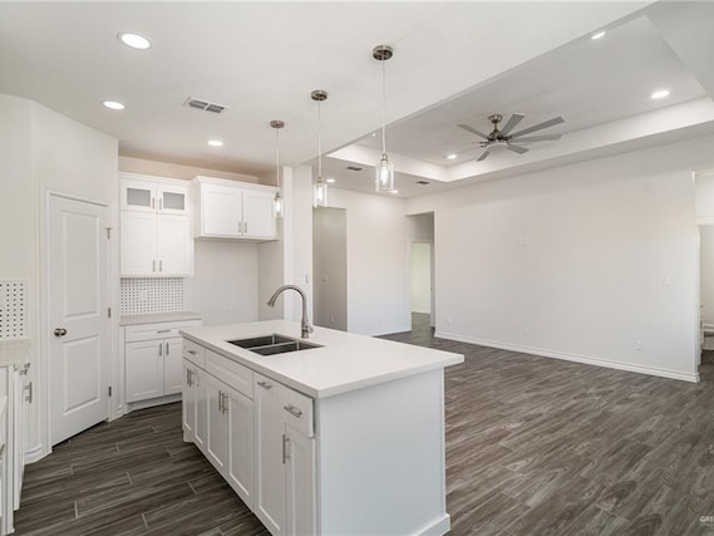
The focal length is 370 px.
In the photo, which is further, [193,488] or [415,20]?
[193,488]

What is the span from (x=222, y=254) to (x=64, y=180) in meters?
2.10

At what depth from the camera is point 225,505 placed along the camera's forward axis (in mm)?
2346

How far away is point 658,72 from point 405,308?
5830 millimetres

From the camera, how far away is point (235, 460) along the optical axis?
2.33 metres

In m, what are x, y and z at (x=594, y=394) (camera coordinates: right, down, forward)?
(2.66, 1.42, 4.09)

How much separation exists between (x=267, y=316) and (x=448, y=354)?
369 cm

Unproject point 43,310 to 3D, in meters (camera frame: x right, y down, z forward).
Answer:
(-2.54, 0.35, 3.13)

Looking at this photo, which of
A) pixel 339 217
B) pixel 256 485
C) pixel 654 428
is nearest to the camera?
pixel 256 485

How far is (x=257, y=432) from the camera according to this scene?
2.06m

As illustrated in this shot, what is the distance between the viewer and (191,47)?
2.36m

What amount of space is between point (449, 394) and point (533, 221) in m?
3.37

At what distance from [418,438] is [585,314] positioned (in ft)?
15.1

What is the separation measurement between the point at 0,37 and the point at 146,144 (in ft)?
6.47

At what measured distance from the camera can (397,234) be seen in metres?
8.14

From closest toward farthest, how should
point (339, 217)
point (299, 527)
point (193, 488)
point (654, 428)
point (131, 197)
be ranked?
point (299, 527) → point (193, 488) → point (654, 428) → point (131, 197) → point (339, 217)

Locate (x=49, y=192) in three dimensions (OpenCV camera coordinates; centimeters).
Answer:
(-253, -62, 318)

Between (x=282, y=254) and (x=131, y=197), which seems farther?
(x=282, y=254)

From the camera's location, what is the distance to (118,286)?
12.9ft

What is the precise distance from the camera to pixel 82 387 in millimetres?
3486

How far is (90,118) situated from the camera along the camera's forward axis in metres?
3.43

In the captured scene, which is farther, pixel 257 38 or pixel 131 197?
pixel 131 197

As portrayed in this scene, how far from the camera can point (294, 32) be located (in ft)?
7.31
